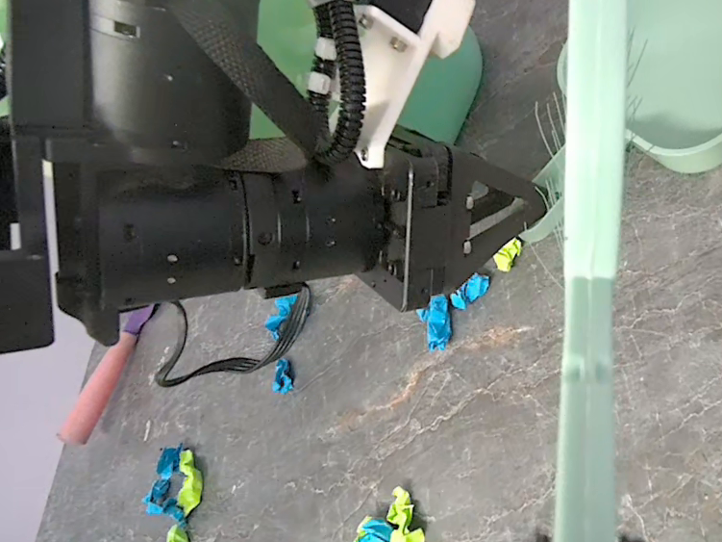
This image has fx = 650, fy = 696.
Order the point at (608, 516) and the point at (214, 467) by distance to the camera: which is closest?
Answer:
point at (608, 516)
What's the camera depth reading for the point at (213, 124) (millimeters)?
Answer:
246
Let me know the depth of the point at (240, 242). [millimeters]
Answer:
282
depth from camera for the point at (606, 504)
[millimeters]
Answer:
83
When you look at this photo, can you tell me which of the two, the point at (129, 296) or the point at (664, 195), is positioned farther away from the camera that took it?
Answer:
point at (664, 195)
